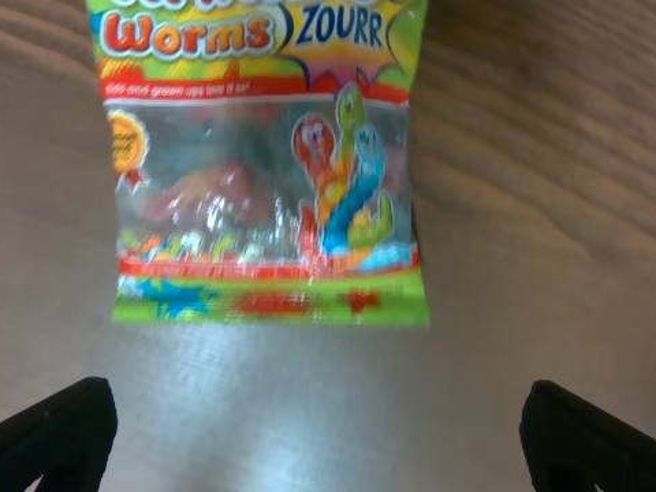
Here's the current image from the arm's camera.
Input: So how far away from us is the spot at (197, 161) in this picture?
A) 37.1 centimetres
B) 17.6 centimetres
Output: B
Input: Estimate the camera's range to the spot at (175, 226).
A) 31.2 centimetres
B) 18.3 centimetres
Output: B
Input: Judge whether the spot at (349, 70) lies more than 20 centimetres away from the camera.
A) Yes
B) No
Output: B
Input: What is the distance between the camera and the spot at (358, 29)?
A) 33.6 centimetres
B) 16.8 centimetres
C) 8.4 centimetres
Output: B
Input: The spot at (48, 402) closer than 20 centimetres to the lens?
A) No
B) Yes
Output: B
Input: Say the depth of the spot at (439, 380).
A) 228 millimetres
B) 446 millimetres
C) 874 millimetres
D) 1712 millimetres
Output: A
